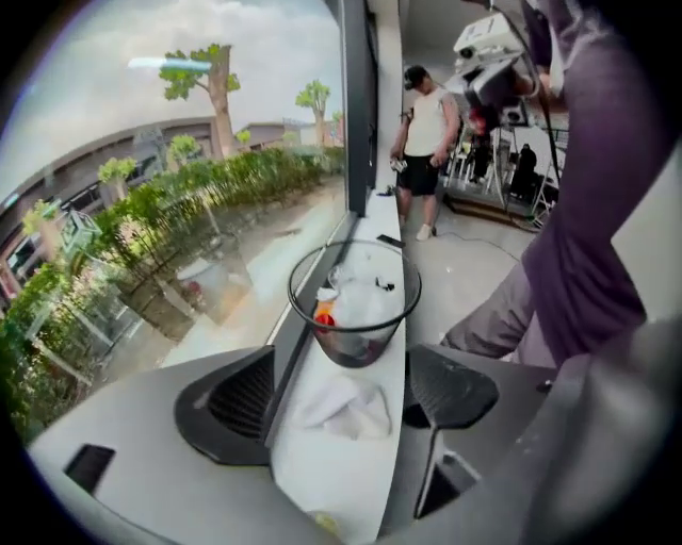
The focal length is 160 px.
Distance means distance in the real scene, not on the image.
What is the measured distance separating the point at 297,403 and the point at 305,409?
0.067 ft

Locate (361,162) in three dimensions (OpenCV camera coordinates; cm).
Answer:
(10.3, -62.8, 80.9)

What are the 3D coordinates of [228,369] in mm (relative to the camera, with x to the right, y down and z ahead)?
(-45, 38, 49)

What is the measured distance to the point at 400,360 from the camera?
0.361 m

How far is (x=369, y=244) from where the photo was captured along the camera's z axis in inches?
12.78

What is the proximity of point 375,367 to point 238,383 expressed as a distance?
0.379 m

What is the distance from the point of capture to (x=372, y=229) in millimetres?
880

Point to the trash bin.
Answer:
(354, 352)

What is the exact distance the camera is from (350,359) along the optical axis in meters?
0.298

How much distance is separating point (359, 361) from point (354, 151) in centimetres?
97.7

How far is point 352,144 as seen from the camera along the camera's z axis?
746 mm

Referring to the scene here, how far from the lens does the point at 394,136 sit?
1180mm

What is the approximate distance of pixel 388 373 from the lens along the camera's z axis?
1.120 ft

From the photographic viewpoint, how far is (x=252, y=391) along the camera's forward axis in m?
0.058

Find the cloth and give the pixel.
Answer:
[343,408]
